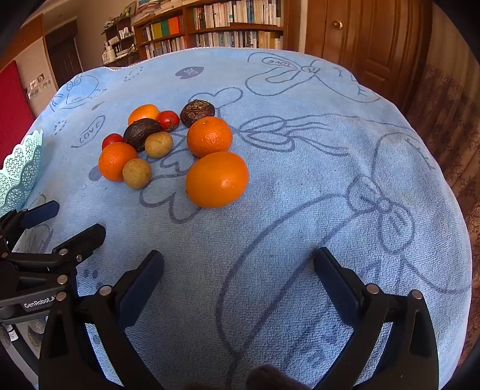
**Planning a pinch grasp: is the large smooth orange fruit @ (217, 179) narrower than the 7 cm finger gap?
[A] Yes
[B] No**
A

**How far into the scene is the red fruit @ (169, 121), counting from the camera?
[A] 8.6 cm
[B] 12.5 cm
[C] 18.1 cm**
C

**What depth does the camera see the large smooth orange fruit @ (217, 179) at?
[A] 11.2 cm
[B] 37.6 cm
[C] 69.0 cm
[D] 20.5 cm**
A

